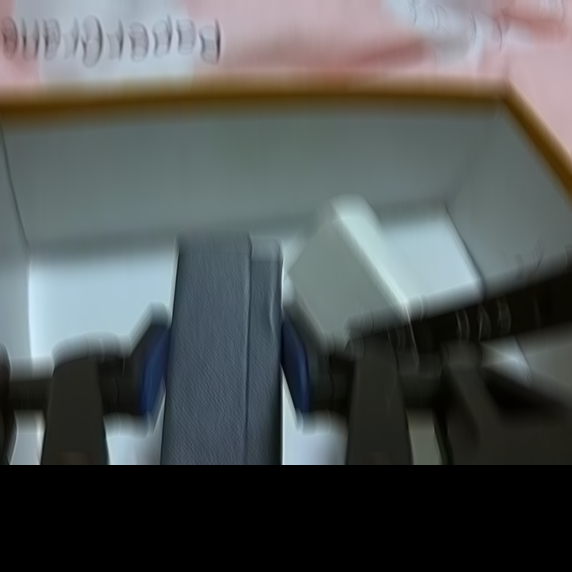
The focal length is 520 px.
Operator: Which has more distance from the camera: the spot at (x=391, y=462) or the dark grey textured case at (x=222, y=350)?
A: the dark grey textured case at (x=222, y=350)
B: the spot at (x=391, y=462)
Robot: A: the dark grey textured case at (x=222, y=350)
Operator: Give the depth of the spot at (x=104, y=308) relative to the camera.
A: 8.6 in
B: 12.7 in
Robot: A: 8.6 in
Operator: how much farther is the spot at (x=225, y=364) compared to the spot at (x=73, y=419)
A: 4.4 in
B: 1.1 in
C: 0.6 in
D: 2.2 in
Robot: D: 2.2 in
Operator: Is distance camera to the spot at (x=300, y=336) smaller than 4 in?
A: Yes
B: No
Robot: B: No
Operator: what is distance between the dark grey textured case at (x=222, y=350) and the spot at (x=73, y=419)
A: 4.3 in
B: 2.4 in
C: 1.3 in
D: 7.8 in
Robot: B: 2.4 in
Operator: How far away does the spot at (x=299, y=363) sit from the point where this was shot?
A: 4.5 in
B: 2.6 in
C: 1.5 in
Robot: A: 4.5 in
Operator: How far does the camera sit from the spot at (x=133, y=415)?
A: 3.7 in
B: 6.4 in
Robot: A: 3.7 in
